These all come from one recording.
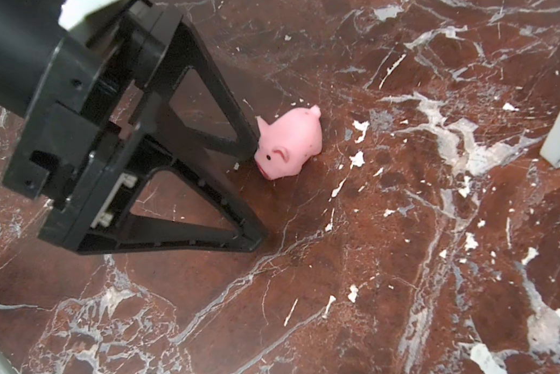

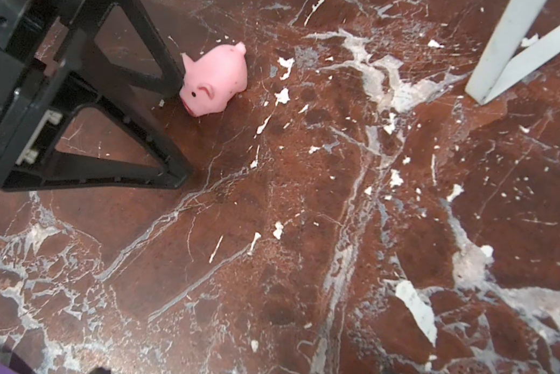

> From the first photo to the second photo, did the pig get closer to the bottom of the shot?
no
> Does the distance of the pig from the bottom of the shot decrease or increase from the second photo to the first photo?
decrease
